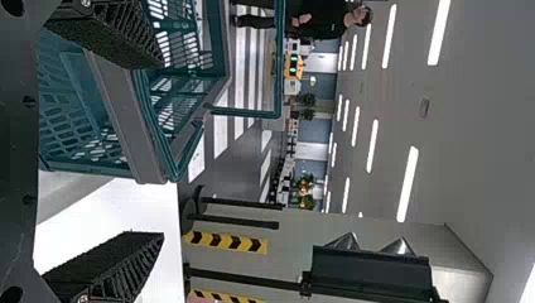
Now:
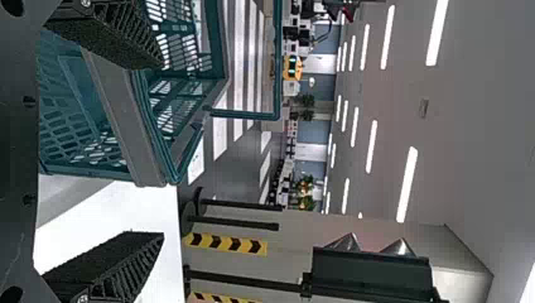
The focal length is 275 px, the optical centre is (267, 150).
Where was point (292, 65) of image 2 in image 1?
[293, 63]
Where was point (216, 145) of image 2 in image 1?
[217, 144]
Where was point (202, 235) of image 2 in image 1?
[202, 233]
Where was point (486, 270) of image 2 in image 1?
[486, 270]
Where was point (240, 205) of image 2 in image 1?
[240, 203]
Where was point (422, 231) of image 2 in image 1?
[422, 231]
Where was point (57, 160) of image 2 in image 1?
[58, 157]
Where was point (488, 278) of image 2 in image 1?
[488, 278]
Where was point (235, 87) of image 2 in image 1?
[236, 85]
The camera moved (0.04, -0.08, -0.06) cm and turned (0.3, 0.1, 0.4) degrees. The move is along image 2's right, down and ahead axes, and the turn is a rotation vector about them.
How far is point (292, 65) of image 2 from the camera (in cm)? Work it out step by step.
In image 1: (293, 63)
Lens distortion: small
Corrected for the turn = (293, 63) rotated by (-0.3, -0.1, -0.4) degrees = (292, 64)
Disparity in y = 64 - 65 = -1 px, too small to triangulate
Estimated depth ≈ 663.7 cm
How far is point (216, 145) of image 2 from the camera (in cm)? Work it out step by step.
In image 1: (217, 144)
Lens distortion: small
Corrected for the turn = (217, 144) rotated by (-0.3, -0.1, -0.4) degrees = (216, 146)
Disparity in y = 146 - 145 = 1 px, too small to triangulate
Estimated depth ≈ 333.5 cm
